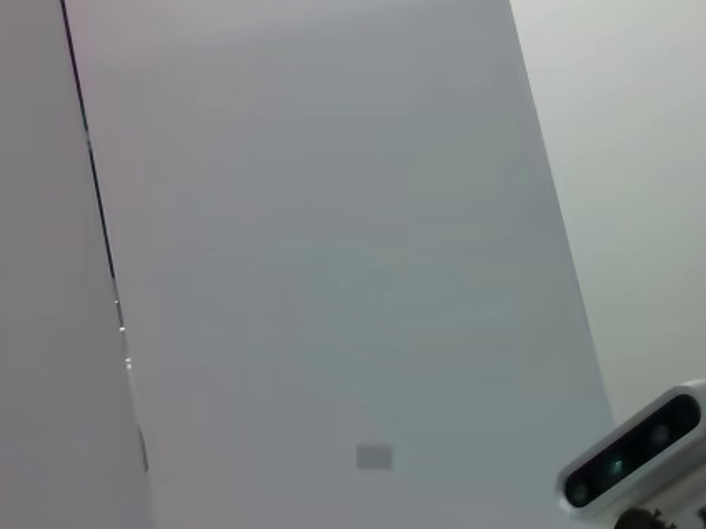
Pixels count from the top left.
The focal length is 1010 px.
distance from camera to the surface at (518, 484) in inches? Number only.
32.6
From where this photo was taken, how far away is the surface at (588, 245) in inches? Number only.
68.2
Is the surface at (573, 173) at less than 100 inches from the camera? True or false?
True
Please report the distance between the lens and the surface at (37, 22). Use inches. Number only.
37.4
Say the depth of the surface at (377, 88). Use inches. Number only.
35.7
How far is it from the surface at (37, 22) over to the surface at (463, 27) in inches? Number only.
15.3
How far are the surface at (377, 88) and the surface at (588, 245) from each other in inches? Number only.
36.2
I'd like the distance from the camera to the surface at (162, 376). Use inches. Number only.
36.2
